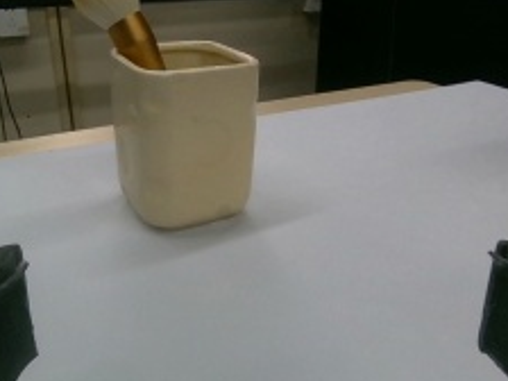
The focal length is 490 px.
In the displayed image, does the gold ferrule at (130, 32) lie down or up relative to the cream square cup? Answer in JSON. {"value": "up"}
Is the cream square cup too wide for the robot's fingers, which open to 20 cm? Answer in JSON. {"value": false}
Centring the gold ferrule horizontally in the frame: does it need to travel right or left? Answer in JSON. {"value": "right"}
